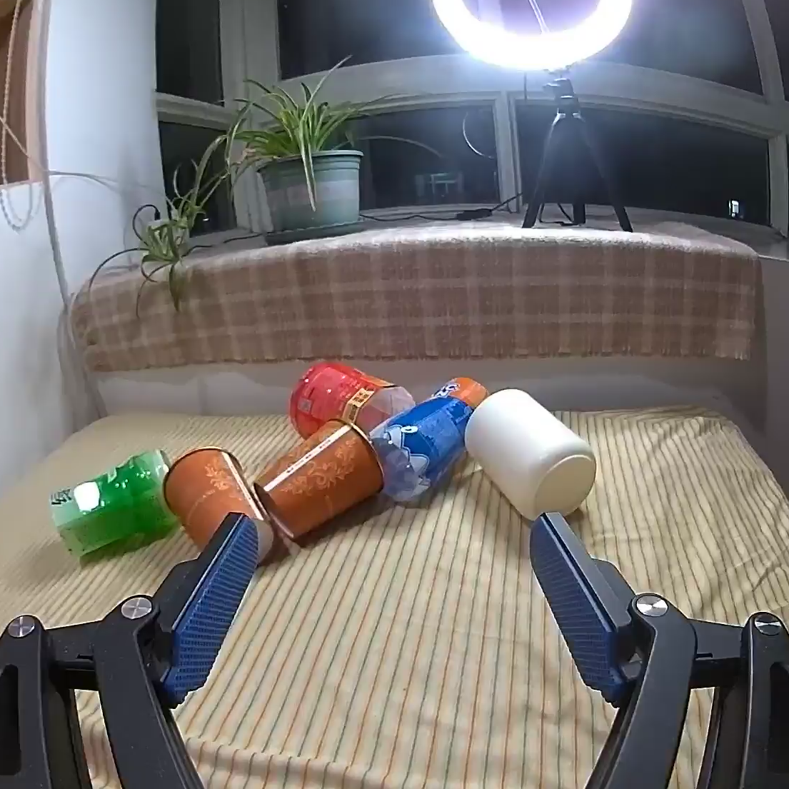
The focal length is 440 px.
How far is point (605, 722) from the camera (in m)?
0.16
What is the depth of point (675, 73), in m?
0.77
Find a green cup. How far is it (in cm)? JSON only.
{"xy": [118, 505], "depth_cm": 29.7}
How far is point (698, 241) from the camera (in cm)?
37.1
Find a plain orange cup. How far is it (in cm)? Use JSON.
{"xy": [203, 491], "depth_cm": 28.6}
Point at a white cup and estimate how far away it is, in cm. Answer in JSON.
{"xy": [528, 452], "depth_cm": 29.5}
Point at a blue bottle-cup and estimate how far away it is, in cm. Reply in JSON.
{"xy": [425, 445], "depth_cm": 33.5}
